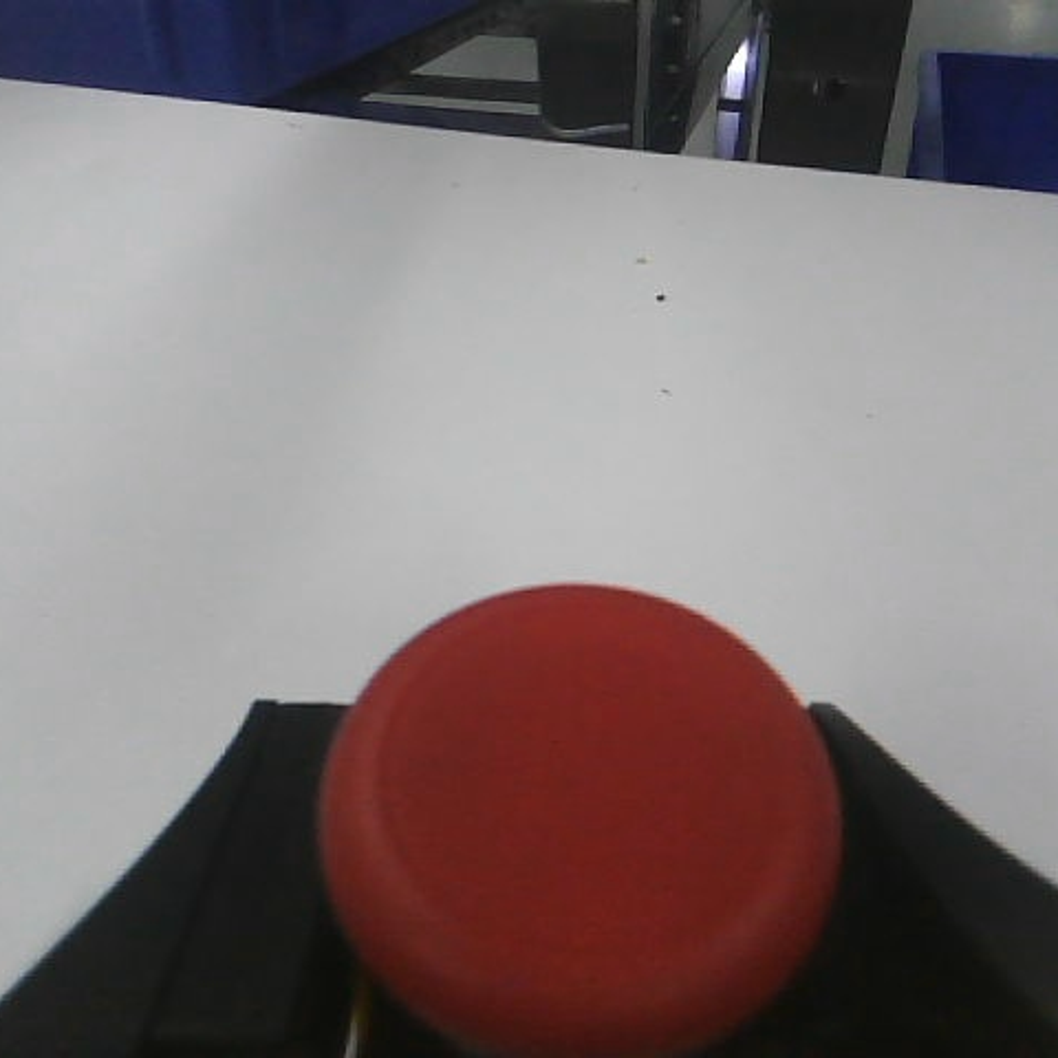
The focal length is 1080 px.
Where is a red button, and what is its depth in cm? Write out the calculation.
Pixel: (580, 821)
Endpoints: (320, 822), (838, 822)
Size in pixels = 838 - 320 = 518 px
Real size ≈ 3.8 cm
Depth = focal length * real size / size in pixels = 1080 * 3.8 / 518 = 7.9 cm
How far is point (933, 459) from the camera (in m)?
0.203
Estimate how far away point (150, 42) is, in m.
0.431
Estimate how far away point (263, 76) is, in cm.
43.2
